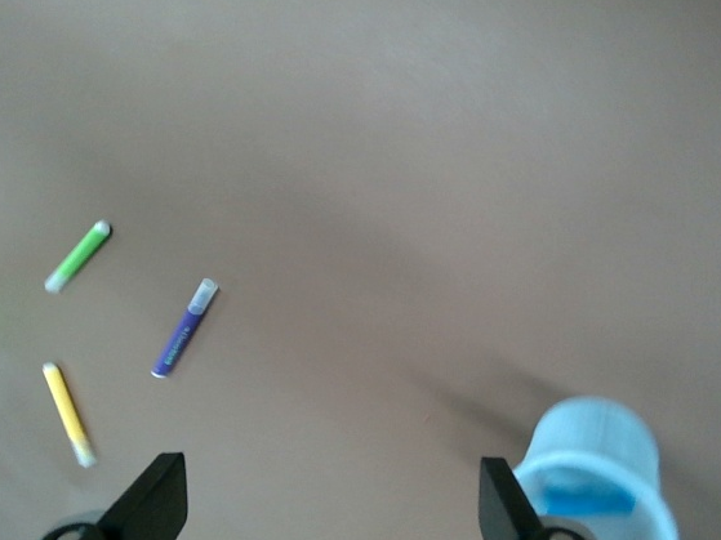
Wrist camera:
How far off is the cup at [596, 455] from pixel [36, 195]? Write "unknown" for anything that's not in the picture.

645mm.

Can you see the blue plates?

No.

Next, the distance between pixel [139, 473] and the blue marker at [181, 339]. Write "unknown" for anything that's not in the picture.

197mm.

